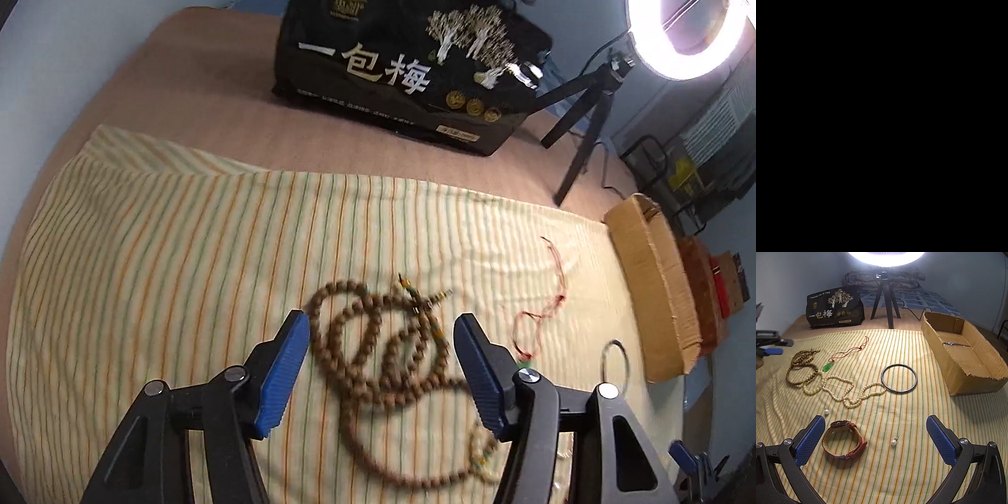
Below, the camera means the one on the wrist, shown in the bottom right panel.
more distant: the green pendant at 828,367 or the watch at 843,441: the green pendant
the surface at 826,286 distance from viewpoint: 67.9 centimeters
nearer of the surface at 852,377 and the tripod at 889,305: the surface at 852,377
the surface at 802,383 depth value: 22.9 centimeters
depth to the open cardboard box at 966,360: 25.5 centimeters
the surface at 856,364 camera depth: 25.6 centimeters
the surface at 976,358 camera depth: 26.3 centimeters
